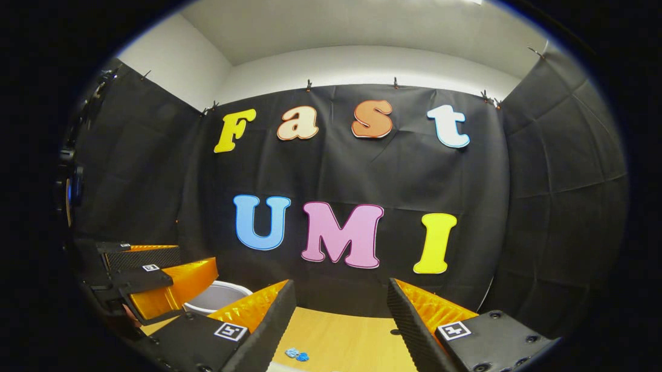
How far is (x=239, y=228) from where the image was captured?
85.9cm

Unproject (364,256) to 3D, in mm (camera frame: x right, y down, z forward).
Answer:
(134, 326, 734)

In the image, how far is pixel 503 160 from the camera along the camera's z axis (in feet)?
2.621

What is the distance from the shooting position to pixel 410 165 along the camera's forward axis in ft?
2.763

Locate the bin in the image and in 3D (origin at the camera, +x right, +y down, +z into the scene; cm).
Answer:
(217, 296), at (-38.4, 40.1, 46.1)

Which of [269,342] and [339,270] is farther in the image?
[339,270]

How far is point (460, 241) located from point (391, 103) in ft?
3.144

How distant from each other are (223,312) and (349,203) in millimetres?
748

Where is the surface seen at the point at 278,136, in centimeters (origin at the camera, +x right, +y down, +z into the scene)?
(-29.1, -31.2, 102.1)

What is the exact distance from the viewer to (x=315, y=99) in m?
1.154

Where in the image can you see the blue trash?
[295,352]

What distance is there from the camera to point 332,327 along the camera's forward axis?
1.919 ft

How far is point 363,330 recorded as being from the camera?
1.874 ft

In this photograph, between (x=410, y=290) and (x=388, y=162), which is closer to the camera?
(x=410, y=290)

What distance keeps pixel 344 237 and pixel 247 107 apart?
3.801ft

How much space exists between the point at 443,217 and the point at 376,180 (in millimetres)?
353

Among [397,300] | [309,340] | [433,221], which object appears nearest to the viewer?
[397,300]

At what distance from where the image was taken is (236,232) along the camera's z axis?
0.869m

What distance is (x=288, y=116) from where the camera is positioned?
1.083m
